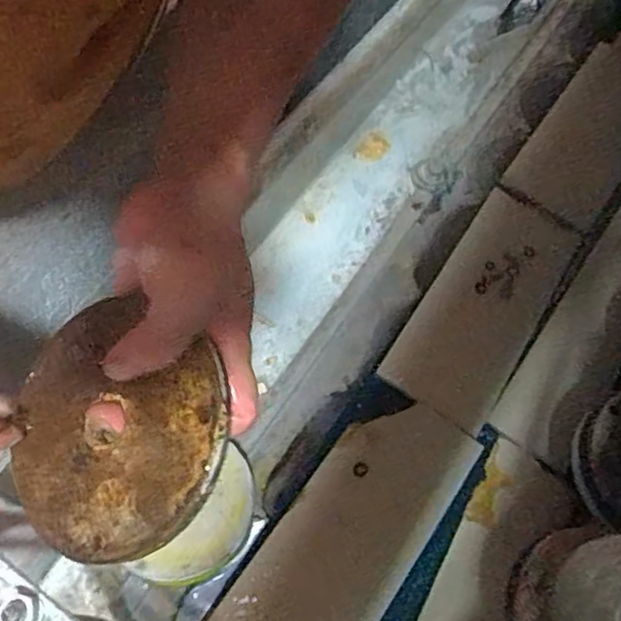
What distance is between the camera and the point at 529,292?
61.1 centimetres

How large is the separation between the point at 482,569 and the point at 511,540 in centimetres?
3.5

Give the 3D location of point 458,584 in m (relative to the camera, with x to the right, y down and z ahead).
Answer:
(0.124, 0.229, 0.499)

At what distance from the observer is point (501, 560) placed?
0.499 meters

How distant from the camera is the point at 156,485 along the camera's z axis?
26.2 centimetres

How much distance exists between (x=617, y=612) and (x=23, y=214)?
0.454 m

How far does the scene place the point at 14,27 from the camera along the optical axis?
220 millimetres

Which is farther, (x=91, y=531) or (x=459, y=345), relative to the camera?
(x=459, y=345)

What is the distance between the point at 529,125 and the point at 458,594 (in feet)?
1.701

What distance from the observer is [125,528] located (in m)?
0.263

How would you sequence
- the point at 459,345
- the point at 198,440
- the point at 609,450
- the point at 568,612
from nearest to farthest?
the point at 198,440, the point at 568,612, the point at 609,450, the point at 459,345

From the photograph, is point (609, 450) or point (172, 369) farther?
point (609, 450)

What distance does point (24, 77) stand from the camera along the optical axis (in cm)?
24.2

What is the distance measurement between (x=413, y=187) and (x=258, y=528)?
391mm

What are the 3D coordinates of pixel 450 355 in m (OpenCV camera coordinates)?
(0.134, 0.043, 0.575)

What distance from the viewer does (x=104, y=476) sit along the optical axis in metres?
0.275

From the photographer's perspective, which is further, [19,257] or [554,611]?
[19,257]

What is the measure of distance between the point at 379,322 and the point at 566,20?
0.541 meters

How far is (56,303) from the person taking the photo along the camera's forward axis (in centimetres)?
55.0

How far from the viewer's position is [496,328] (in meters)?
0.595

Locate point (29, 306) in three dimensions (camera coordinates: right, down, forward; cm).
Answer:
(-24.4, -0.3, 51.3)

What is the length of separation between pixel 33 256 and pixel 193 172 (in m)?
0.255

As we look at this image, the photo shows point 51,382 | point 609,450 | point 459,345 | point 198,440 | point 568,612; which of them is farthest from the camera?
point 459,345
